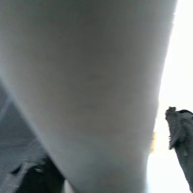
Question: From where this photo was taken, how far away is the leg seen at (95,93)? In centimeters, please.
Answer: 4.6 centimetres

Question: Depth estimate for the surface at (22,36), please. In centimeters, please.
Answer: 3.9 centimetres

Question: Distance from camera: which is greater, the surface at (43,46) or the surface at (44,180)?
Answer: The surface at (44,180)

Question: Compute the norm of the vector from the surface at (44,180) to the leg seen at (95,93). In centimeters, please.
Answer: 4.2 centimetres

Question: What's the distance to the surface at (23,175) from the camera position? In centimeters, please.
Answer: 5.9 centimetres

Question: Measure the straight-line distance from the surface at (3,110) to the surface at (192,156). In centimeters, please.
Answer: 25.2 centimetres

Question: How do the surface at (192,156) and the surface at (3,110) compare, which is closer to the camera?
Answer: The surface at (192,156)

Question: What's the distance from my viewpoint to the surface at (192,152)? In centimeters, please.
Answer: 6.6 centimetres

